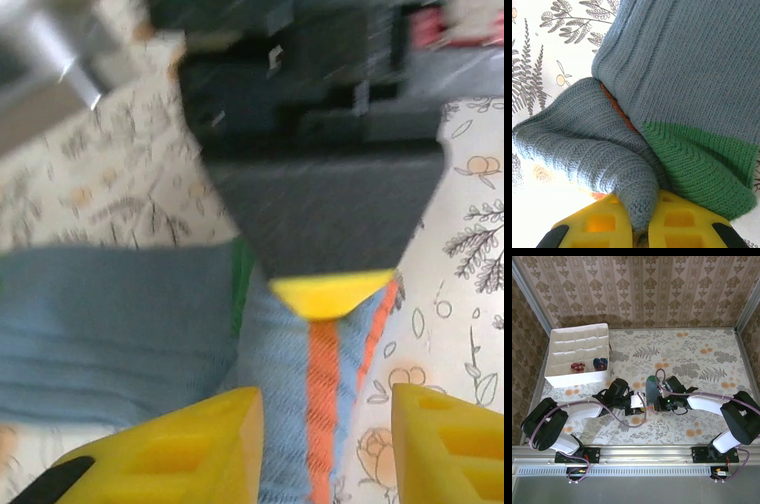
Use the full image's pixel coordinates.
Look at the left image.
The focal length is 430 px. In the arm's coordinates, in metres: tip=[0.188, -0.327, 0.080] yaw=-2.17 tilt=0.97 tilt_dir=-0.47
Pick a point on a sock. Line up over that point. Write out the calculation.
Sock: pixel (102, 326)
Spot straight below the gripper: (349, 429)
Error right in the image ≈ -0.102 m
Error up in the image ≈ 0.044 m
Image right, in the arm's axes = (cos(yaw), sin(yaw)) = (cos(-2.17), sin(-2.17)) = (-0.564, -0.826)
Image up, in the arm's axes = (-sin(yaw), cos(yaw)) = (0.826, -0.564)
Move = error right × image right + error up × image up = -0.102 × (-0.564, -0.826) + 0.044 × (0.826, -0.564) = (0.094, 0.059) m
New position = tip + move = (0.188, -0.327) + (0.094, 0.059) = (0.282, -0.268) m
Distance to move = √(0.094² + 0.059²) = 0.111 m
Lined up before the move (within 0.02 m)? 0.111 ≥ 0.02, so no
